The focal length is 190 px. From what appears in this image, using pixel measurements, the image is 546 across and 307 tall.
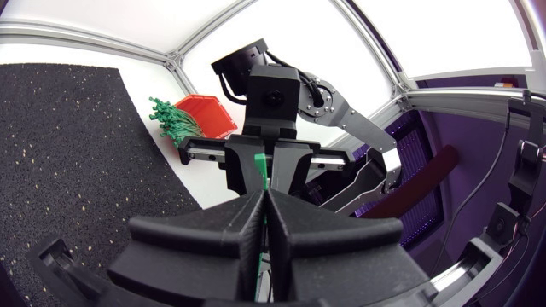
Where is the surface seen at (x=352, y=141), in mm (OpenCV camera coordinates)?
(349, 9, 714)

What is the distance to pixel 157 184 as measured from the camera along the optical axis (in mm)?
349

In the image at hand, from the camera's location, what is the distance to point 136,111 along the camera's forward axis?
40.3 cm

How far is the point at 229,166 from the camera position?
6.12 inches

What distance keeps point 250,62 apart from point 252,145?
10.6 cm

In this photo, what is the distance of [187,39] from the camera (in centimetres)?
71.2

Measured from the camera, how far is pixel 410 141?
2243 mm

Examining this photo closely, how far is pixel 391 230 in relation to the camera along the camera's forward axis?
0.035m

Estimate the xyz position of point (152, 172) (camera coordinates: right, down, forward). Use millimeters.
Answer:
(-236, 71, 353)

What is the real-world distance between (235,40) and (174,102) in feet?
1.167

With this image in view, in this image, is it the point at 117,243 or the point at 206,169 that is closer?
the point at 117,243

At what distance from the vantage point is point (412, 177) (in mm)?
1907

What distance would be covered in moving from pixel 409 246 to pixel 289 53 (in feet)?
11.741

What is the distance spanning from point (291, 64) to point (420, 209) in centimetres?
311.7

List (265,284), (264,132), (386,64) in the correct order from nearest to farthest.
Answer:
(264,132)
(265,284)
(386,64)

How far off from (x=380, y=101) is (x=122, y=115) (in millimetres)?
895

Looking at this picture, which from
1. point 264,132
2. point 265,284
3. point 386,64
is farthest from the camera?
point 386,64

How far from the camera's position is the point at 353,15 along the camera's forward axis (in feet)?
2.055

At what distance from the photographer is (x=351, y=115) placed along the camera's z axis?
268 mm

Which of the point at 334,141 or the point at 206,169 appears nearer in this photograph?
the point at 206,169

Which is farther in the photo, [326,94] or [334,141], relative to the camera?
[334,141]

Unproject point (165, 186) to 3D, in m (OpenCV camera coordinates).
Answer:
(-0.212, 0.102, 0.369)

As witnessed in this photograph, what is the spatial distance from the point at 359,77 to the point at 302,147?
0.699 m
